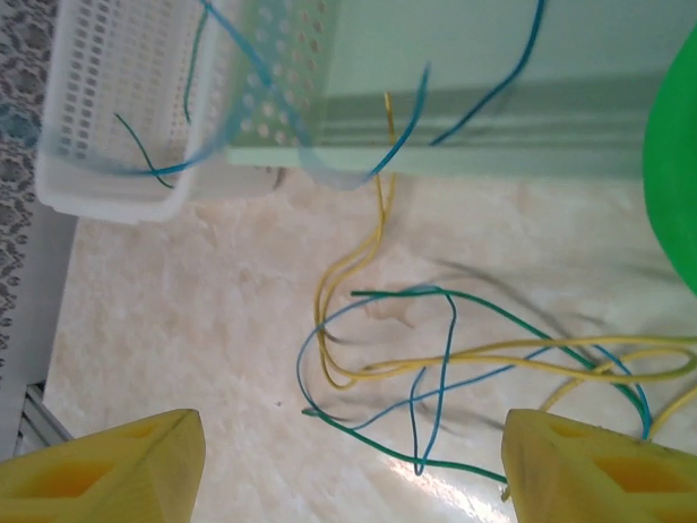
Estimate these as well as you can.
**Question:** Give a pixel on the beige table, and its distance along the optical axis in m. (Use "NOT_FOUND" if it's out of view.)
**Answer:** (194,327), 0.42 metres

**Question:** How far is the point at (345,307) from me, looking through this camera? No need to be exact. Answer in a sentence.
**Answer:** From the lens, the point at (345,307) is about 0.32 metres away.

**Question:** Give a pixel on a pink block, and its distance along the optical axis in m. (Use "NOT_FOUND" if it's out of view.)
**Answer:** NOT_FOUND

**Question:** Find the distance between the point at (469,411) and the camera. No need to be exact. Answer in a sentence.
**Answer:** The range from the camera to the point at (469,411) is 0.25 metres.

